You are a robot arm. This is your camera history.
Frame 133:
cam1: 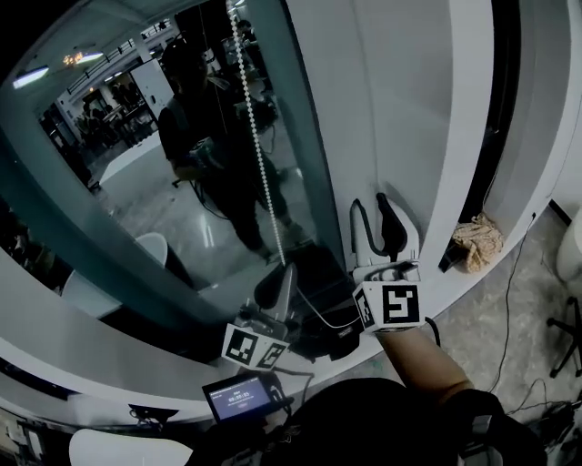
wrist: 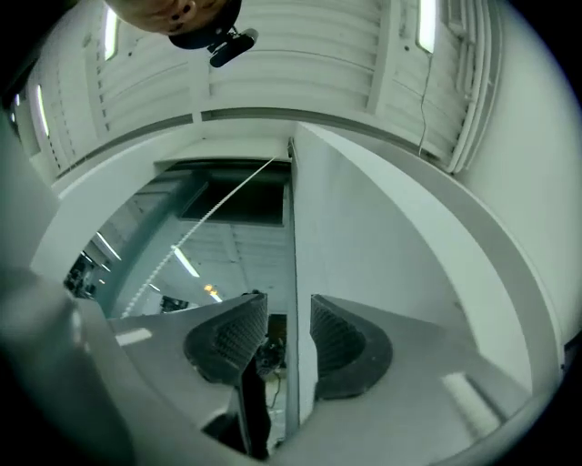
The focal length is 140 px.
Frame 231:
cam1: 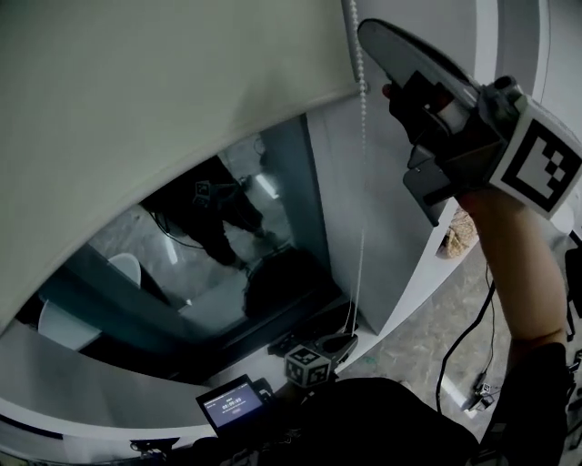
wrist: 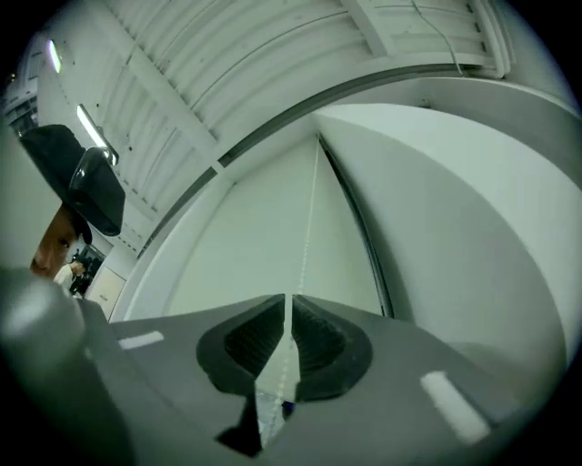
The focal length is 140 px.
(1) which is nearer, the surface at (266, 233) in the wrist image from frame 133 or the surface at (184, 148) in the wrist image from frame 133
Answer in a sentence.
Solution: Of the surface at (266, 233) in the wrist image from frame 133 and the surface at (184, 148) in the wrist image from frame 133, the lower depth value goes to the surface at (184, 148) in the wrist image from frame 133.
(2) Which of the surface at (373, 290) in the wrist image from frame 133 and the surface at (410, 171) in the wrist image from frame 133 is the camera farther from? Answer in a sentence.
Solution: Measured from the camera, the farther of the surface at (373, 290) in the wrist image from frame 133 and the surface at (410, 171) in the wrist image from frame 133 is the surface at (410, 171) in the wrist image from frame 133.
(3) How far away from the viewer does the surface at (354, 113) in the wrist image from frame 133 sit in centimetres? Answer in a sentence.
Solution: The surface at (354, 113) in the wrist image from frame 133 appears at a camera distance of 92.0 cm.
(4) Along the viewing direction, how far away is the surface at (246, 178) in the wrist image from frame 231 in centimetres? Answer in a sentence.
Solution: From the lens, the surface at (246, 178) in the wrist image from frame 231 is about 95.3 cm away.
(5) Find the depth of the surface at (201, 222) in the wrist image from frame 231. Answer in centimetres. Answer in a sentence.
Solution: The distance from the camera to the surface at (201, 222) in the wrist image from frame 231 comes out to 72.0 cm.
